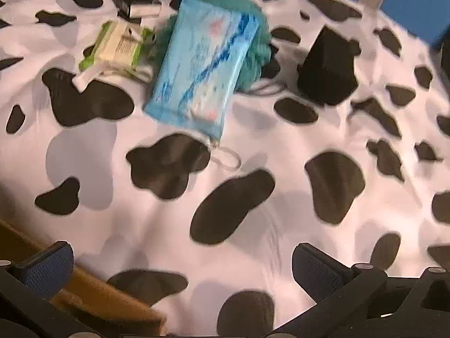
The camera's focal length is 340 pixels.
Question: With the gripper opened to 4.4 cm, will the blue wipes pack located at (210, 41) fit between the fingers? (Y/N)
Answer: N

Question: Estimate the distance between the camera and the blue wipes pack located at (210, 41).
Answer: Looking through the camera, the blue wipes pack located at (210, 41) is about 29.9 cm away.

